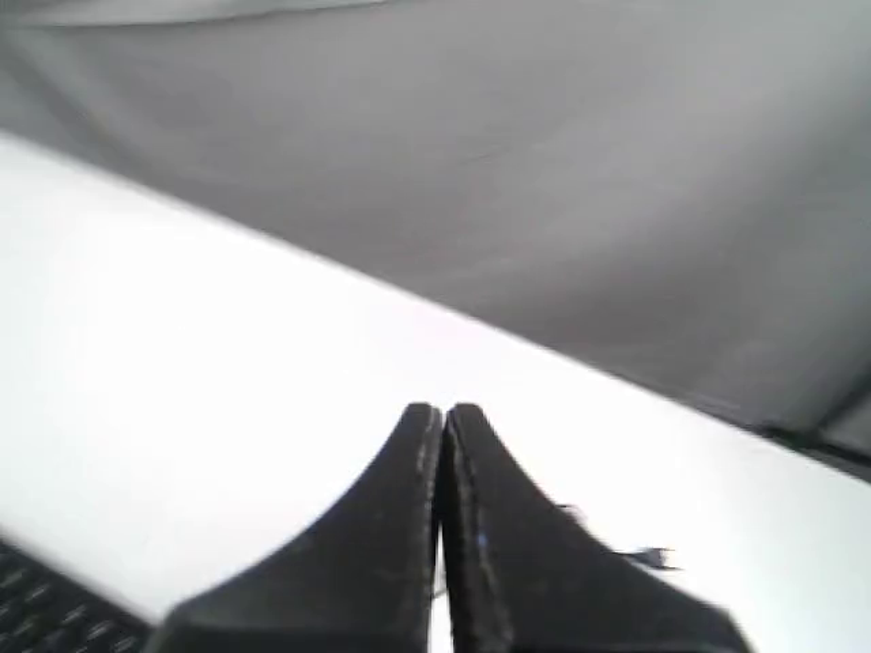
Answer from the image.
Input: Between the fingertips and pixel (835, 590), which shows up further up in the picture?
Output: In the picture, the fingertips appear further up.
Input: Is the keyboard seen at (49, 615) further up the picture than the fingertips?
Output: No.
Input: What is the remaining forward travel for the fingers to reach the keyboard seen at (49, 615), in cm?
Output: Approximately 23.2 centimetres.
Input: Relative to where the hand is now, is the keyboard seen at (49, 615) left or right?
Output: I'd say left.
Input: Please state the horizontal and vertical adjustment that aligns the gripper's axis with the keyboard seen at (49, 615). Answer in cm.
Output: You'd move 24.2 centimetres to the left and 26.3 centimetres down.
